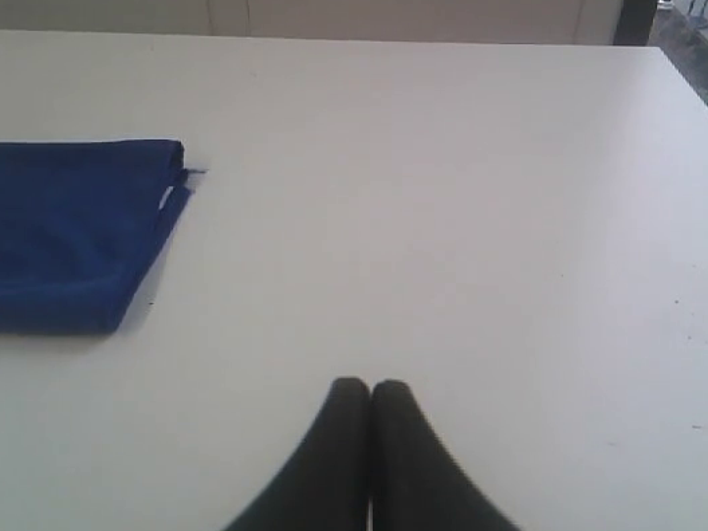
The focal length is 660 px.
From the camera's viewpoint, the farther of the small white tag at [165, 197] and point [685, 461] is the small white tag at [165, 197].
